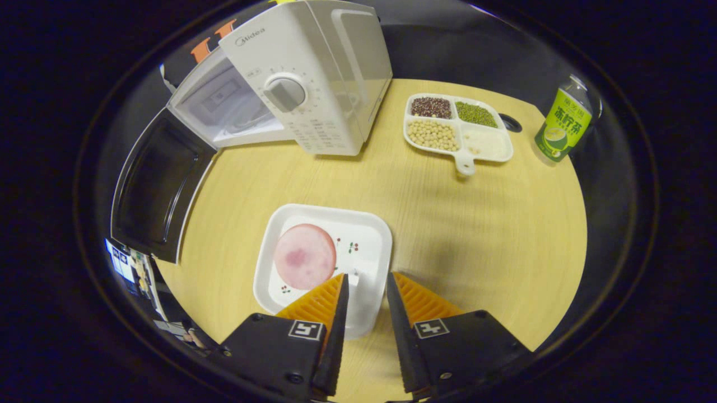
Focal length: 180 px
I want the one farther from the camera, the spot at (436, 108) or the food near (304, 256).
the spot at (436, 108)

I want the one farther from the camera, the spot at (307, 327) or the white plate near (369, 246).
the white plate near (369, 246)

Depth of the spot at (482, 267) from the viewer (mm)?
~133 millimeters

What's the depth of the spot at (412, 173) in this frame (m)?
~0.189 meters

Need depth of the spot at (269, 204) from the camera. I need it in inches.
~9.0 inches

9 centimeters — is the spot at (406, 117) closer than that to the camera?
no

